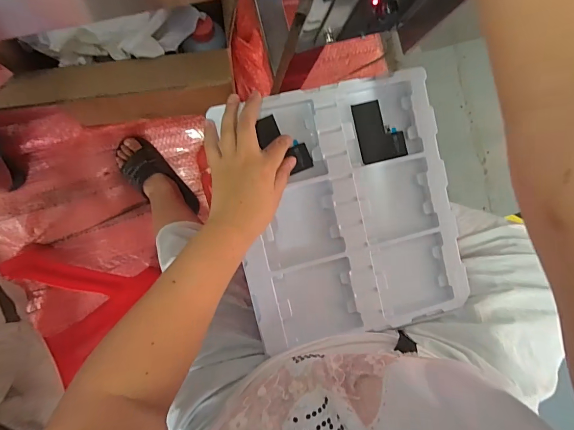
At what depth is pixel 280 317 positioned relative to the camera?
0.430 m

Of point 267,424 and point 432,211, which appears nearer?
point 267,424

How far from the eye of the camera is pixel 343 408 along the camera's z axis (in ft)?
0.736

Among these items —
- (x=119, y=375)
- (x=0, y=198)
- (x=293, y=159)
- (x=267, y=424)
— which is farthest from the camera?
(x=0, y=198)

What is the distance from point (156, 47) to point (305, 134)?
37.0cm

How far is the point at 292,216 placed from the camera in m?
0.434

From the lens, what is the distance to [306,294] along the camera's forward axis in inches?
17.41

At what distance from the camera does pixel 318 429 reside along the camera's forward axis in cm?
23.6

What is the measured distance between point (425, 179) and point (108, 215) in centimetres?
80.9

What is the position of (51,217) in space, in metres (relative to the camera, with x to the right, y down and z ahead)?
(-0.609, 0.007, 0.899)

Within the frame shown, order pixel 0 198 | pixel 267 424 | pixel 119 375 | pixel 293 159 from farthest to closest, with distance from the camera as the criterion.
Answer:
pixel 0 198 → pixel 293 159 → pixel 119 375 → pixel 267 424

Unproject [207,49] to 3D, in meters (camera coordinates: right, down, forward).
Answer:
(-0.154, -0.326, 0.680)

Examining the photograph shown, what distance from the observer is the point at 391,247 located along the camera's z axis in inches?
17.83

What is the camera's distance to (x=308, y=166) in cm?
43.3

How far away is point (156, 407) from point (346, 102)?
0.376 m

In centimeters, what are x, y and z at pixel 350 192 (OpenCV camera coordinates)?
(8.0, -2.8, 43.3)

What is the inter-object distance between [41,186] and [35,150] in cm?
9.9

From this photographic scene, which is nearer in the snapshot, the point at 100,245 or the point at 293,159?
the point at 293,159

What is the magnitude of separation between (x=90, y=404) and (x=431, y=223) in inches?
16.14

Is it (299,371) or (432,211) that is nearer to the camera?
(299,371)

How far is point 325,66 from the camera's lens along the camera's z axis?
94.2 centimetres

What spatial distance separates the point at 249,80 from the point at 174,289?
27.00 inches

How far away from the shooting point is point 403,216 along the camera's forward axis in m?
0.457
